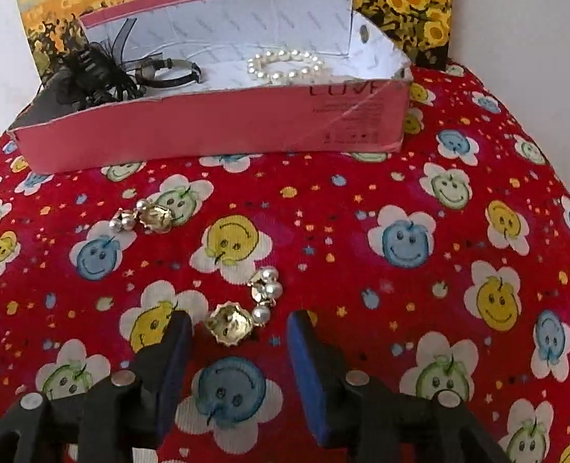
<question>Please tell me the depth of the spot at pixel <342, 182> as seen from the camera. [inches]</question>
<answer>6.9 inches</answer>
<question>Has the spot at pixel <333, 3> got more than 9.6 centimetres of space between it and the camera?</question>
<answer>yes</answer>
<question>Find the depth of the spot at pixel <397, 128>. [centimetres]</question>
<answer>17.9 centimetres</answer>
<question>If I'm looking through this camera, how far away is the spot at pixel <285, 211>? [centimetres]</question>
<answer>16.3 centimetres</answer>
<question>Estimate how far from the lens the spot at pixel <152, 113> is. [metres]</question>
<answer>0.158 metres</answer>
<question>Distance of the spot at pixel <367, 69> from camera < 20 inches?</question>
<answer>yes</answer>
